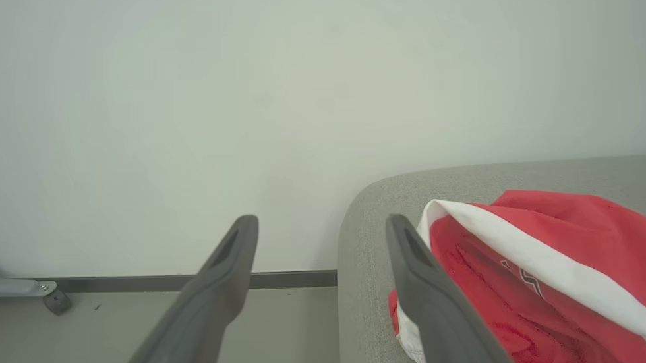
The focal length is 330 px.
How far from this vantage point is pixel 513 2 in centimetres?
41.8

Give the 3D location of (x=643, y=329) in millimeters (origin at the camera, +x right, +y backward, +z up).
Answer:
(146, -131, -66)

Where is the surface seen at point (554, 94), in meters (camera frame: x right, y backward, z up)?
(0.335, -0.464, 0.126)

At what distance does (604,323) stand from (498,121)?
15.94 inches

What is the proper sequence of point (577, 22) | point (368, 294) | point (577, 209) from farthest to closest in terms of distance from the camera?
point (577, 22) → point (368, 294) → point (577, 209)

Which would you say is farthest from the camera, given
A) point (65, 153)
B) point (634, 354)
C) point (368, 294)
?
point (65, 153)

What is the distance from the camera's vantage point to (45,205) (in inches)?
26.04

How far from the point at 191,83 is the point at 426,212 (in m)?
0.439

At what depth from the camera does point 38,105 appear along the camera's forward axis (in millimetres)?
552

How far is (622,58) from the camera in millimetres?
429

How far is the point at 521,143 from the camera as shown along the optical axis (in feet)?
1.660

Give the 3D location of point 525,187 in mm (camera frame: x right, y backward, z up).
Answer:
(248, -387, -7)

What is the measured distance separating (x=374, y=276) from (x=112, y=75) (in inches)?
19.49

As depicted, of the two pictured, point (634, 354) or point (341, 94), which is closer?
point (634, 354)

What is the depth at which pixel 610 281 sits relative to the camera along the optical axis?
144 mm

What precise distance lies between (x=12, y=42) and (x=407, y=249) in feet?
2.231

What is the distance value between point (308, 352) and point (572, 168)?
528 mm

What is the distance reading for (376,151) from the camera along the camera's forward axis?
1.773 feet

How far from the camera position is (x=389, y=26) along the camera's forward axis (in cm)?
44.8

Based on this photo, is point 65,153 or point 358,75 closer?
point 358,75

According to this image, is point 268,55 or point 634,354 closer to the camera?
point 634,354

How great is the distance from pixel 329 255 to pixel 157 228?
0.358 meters

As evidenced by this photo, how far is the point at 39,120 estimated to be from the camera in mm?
566
